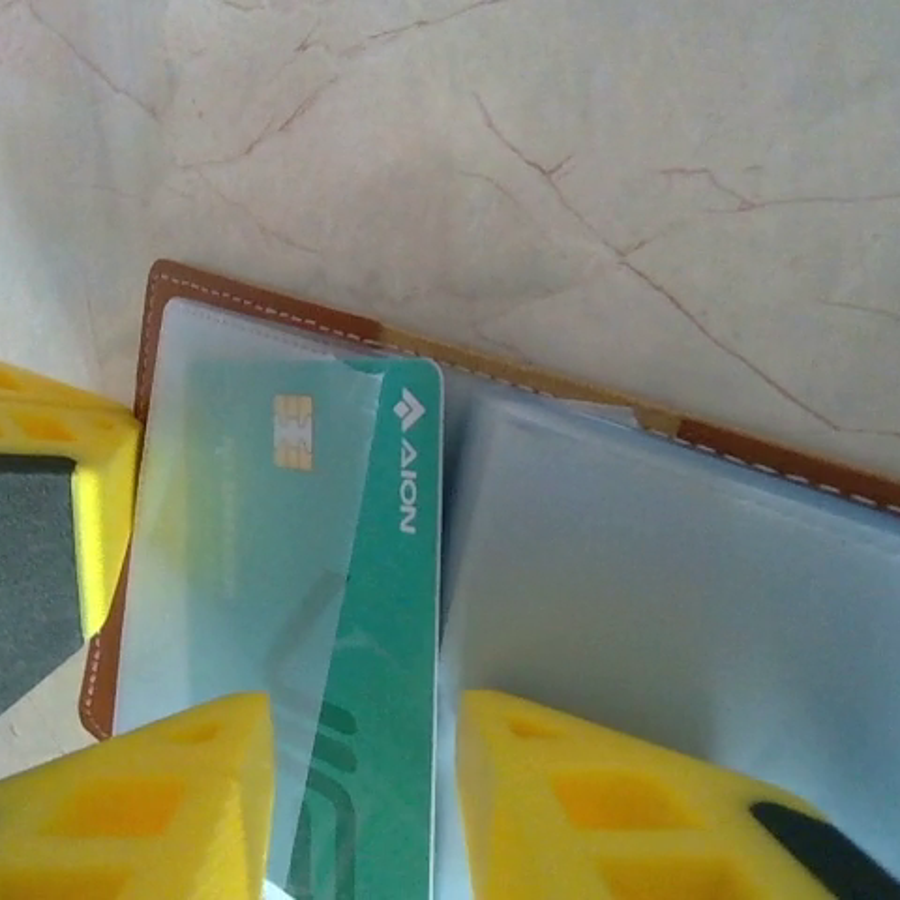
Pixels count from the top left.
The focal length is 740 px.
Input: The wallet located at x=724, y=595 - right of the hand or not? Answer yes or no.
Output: Yes
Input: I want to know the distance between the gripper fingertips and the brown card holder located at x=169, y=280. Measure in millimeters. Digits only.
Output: 92
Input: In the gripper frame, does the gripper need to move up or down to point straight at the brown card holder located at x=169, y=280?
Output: up
